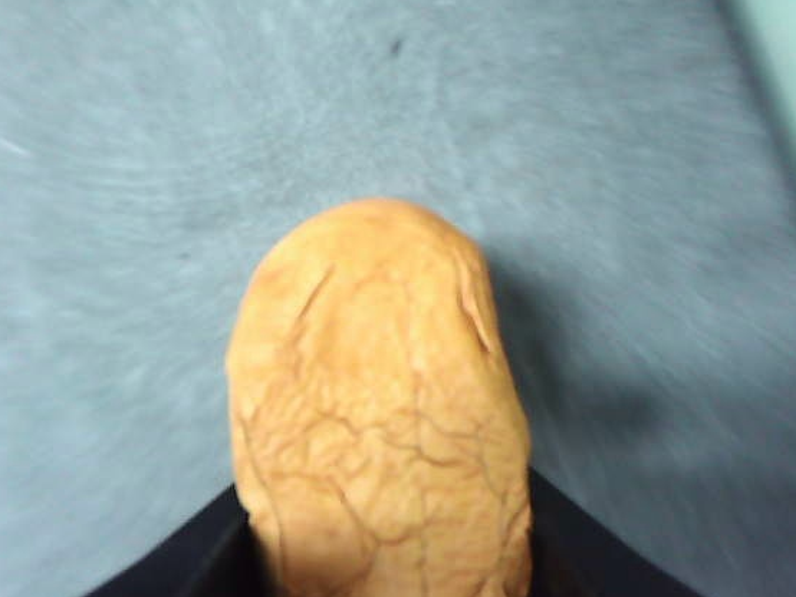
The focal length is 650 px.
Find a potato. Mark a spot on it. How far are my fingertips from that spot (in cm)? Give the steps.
Where the fingertips would meet: at (391, 481), depth ≈ 12.3 cm
Potato: at (380, 428), depth ≈ 9.3 cm
Forward = object depth − fingertip depth = 9.3 − 12.3 = -3.0 cm
Right of the fingertips ≈ -0.2 cm
Down from the fingertips ≈ -1.5 cm
Straight-line distance = √(forward² + right² + down²) = √((-3.0)² + (-0.2)² + (-1.5)²) = 3.4 cm
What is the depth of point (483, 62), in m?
0.165
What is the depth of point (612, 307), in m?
0.158
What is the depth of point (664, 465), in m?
0.155
